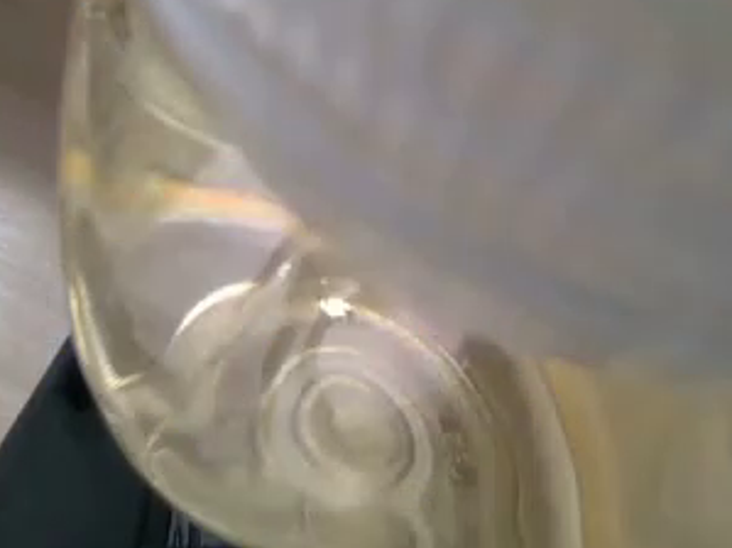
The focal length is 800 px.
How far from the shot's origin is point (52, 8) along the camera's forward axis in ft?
1.911

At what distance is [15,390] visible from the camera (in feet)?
1.426

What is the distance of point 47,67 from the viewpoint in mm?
554

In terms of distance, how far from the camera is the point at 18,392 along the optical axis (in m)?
0.434
